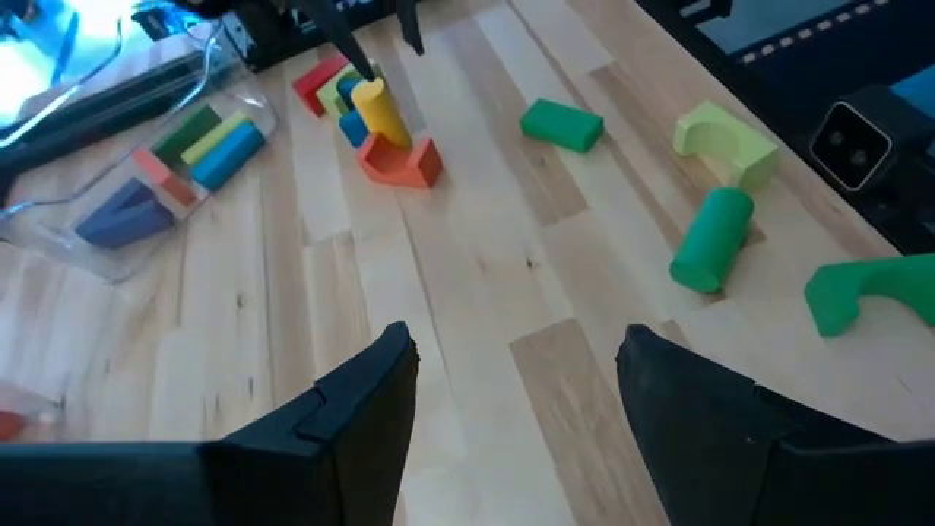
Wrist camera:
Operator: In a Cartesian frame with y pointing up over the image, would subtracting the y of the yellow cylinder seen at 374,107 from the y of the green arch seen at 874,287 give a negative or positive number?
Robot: negative
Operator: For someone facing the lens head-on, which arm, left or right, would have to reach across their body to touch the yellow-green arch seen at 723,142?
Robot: right
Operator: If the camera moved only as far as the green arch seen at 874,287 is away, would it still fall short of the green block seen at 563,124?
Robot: yes
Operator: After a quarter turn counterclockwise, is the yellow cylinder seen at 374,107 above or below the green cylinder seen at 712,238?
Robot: below
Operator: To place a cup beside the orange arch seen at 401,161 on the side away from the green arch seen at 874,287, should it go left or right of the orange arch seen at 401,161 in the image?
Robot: left
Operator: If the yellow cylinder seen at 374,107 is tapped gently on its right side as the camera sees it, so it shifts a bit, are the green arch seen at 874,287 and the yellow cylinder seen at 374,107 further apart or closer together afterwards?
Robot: further apart
